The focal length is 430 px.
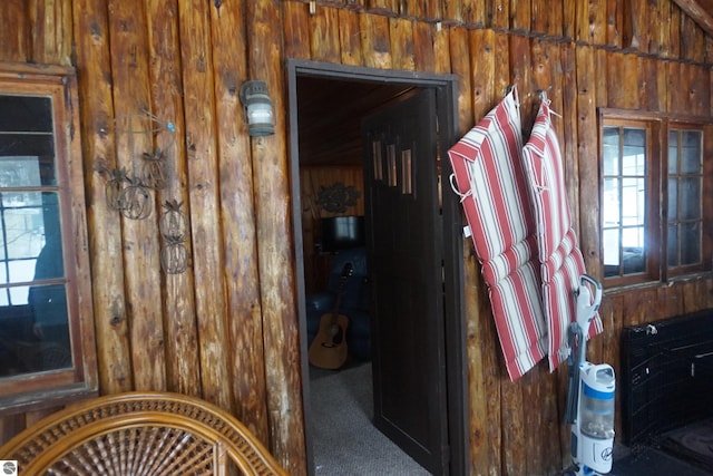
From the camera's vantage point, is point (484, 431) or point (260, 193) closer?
point (260, 193)

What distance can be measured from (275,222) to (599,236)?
1.99 metres

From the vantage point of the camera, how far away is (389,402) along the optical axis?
2848 millimetres

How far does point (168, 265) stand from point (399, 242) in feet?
4.54

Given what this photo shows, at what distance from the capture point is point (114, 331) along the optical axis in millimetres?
1600

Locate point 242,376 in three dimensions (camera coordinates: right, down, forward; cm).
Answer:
(-48, 58, 180)

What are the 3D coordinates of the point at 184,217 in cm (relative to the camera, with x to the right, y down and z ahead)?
(-67, -8, 168)

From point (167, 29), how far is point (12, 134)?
26.1 inches

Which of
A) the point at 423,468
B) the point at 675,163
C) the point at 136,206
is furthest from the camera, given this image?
the point at 675,163

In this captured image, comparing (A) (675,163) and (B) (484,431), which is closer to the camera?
(B) (484,431)

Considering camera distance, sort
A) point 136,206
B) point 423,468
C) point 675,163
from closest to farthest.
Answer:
point 136,206, point 423,468, point 675,163

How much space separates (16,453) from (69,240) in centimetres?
69

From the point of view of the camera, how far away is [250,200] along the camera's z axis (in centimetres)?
179

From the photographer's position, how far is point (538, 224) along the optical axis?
2.04 m

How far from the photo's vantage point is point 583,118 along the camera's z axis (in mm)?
2514

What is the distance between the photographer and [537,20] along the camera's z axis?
235 centimetres

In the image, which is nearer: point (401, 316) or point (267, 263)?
point (267, 263)

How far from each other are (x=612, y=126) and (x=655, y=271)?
1029mm

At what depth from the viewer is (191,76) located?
5.51ft

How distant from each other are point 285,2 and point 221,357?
1.51 meters

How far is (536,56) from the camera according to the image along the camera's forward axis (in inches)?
92.8

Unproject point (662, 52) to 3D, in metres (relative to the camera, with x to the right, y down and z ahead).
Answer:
(1.97, -1.19, 2.77)

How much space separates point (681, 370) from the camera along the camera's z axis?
287 cm
